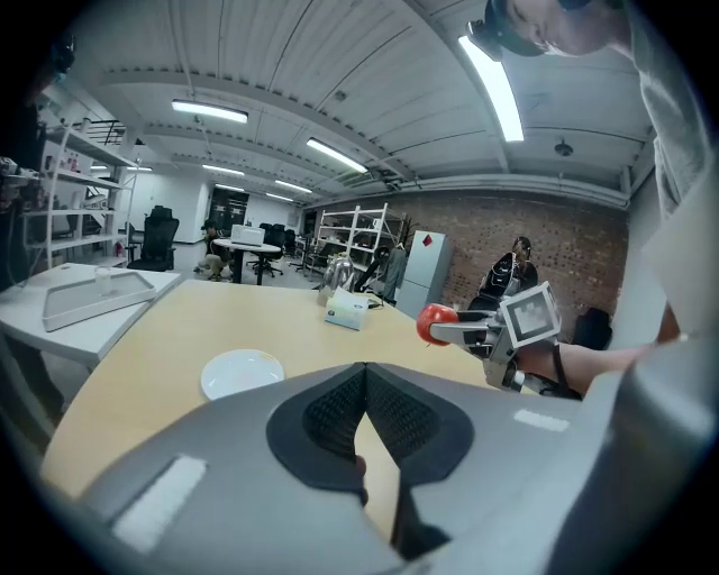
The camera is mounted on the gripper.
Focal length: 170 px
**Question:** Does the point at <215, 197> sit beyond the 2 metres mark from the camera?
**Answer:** yes

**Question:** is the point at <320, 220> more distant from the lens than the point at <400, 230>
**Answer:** yes

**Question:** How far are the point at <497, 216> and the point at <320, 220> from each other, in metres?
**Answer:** 4.51 metres

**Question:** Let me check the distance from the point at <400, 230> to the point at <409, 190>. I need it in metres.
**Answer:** 0.89 metres

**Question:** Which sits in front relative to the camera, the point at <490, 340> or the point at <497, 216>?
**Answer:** the point at <490, 340>

